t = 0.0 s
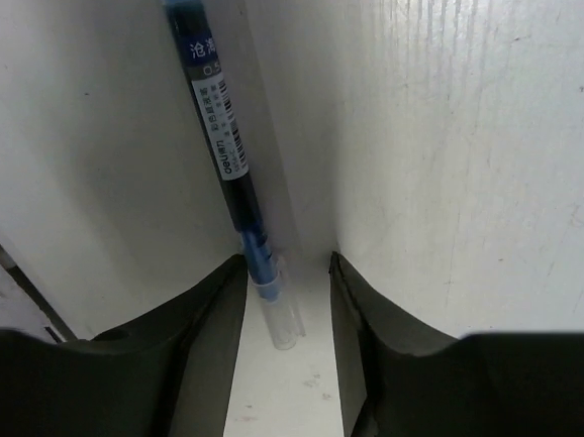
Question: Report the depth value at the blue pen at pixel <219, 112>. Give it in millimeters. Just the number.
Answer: 105

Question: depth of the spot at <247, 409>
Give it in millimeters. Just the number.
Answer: 217

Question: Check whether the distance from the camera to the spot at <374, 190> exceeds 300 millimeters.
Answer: No

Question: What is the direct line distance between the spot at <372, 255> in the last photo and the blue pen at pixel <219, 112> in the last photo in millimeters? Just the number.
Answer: 76

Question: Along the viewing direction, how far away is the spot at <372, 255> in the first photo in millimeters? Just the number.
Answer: 145

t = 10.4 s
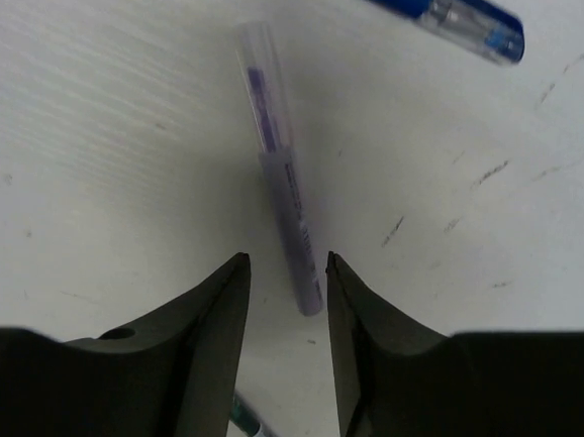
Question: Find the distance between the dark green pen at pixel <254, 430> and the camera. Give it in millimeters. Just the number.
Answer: 215

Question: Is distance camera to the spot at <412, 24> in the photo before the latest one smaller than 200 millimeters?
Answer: Yes

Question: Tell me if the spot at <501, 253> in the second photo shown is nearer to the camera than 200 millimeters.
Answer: Yes

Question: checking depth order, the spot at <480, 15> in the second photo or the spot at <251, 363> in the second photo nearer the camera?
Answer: spot at <480, 15> in the second photo

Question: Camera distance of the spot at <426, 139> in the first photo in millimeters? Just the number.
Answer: 117

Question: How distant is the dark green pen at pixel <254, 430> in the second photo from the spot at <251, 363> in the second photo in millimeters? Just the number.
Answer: 49

